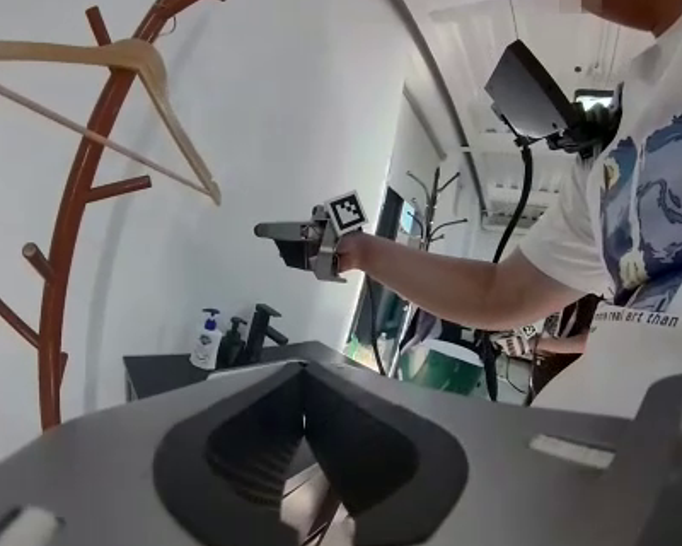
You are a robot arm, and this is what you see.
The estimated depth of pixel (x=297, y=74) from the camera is 736 millimetres.
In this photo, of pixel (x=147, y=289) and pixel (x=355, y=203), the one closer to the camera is pixel (x=355, y=203).
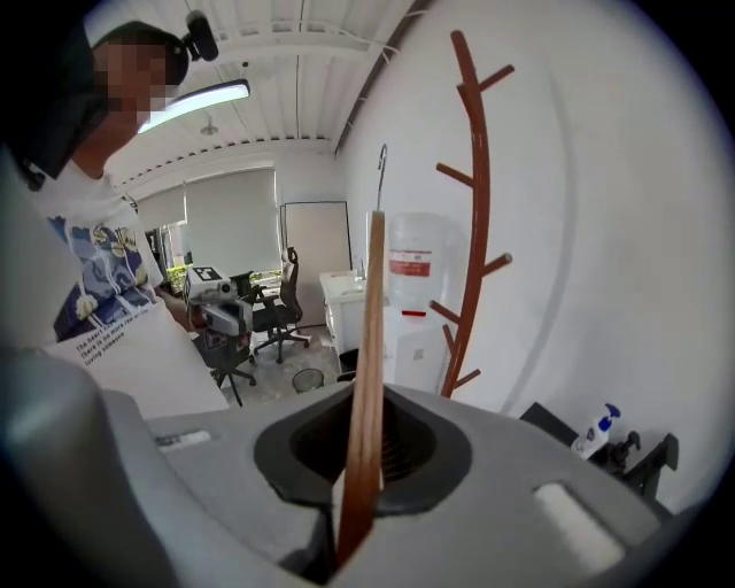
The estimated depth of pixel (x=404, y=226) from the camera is 666 millimetres.
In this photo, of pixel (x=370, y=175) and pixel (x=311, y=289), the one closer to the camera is pixel (x=370, y=175).
